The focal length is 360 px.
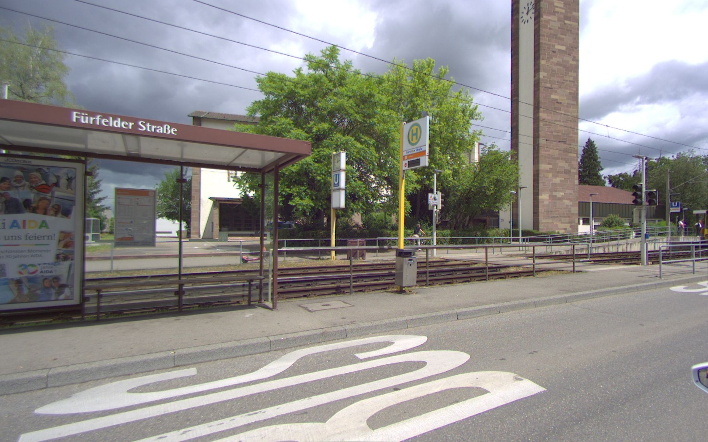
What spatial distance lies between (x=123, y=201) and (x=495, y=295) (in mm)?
6442

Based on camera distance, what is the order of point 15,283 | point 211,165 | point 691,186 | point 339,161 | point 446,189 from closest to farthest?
point 15,283 → point 211,165 → point 339,161 → point 446,189 → point 691,186

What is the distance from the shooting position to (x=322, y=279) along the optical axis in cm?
1020

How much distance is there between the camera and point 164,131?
13.4 feet

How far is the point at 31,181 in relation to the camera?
4714 mm

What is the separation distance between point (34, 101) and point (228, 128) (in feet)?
5.97

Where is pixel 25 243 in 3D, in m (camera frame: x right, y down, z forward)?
(-4.29, 0.25, 4.70)

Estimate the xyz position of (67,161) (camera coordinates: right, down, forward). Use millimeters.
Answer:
(-3919, -816, 4923)

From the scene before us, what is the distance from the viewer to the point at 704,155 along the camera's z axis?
76.4 m

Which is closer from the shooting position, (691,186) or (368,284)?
(368,284)

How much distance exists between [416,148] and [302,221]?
1426cm

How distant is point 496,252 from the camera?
19.0m

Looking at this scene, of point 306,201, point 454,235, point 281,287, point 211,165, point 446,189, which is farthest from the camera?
point 446,189

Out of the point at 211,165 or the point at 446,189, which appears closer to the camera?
the point at 211,165

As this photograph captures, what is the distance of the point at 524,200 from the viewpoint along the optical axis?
126ft

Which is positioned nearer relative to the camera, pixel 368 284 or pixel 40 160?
pixel 40 160

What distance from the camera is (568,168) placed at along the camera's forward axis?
3764 cm

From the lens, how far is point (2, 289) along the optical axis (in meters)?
4.57

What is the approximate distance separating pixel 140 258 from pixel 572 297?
14.5 metres

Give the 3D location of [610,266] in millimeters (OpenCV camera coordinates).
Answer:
(8367, 1362, 11958)

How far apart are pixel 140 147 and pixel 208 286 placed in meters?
4.39

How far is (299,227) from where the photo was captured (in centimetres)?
2004

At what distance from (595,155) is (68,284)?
7670 centimetres
